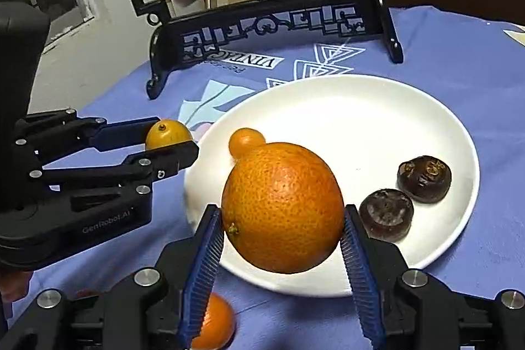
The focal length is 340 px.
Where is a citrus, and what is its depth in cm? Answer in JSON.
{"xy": [169, 134], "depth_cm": 21.5}
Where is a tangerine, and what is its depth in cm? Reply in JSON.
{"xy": [215, 323], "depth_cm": 18.8}
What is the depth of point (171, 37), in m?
0.525
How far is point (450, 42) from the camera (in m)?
0.462
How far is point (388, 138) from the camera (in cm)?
32.4
